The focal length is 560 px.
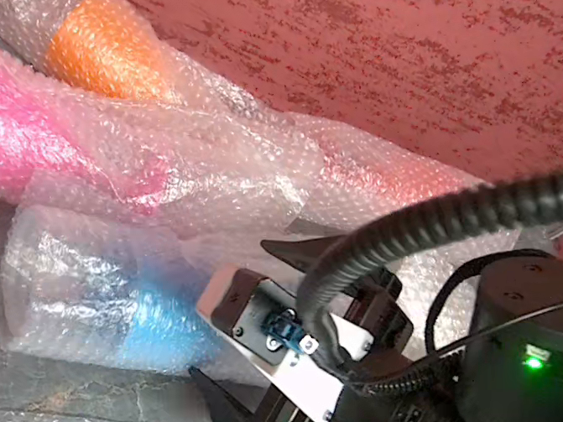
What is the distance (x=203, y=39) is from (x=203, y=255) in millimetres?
309

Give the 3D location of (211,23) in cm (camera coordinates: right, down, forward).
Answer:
(-7.9, -18.4, 59.8)

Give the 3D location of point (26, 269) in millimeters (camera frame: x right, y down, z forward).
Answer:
(-147, 32, 301)

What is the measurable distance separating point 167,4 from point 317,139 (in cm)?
20.3

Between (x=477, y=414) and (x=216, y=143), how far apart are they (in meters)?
0.231

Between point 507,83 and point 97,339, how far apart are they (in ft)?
1.925

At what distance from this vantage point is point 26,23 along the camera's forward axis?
422mm

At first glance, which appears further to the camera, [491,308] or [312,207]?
[312,207]

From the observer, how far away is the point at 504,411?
259 millimetres

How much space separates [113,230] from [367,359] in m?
0.164

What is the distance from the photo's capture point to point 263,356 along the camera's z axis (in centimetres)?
27.9

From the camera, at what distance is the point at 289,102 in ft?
2.329

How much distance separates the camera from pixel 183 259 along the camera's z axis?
1.194ft

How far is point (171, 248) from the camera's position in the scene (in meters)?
0.366

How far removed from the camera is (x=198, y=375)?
371 millimetres

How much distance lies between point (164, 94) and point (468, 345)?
0.293m

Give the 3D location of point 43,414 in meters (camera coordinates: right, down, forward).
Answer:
(-0.152, 0.123, 0.334)

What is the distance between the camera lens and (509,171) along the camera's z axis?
2.883 feet

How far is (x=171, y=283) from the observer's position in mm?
349
